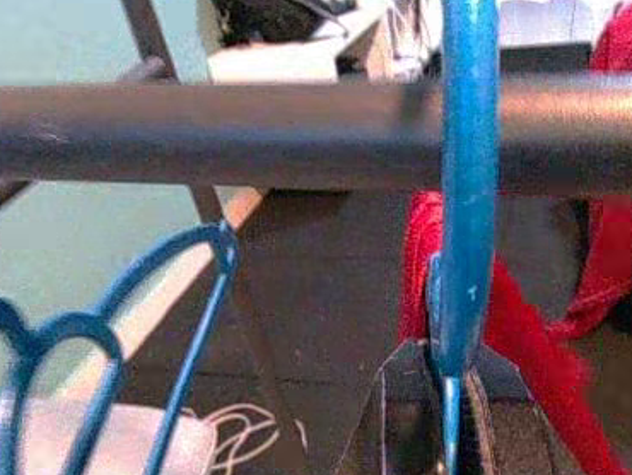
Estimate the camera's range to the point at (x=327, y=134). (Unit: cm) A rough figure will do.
It's roughly 10 cm from the lens.
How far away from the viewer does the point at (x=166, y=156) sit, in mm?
The point at (x=166, y=156) sits about 111 mm away.
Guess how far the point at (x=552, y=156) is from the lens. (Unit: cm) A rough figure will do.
9 cm.
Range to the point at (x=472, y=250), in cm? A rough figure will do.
Roughly 7 cm from the viewpoint.
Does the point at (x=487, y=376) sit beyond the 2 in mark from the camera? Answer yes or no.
yes
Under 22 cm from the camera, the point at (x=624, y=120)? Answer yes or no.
yes
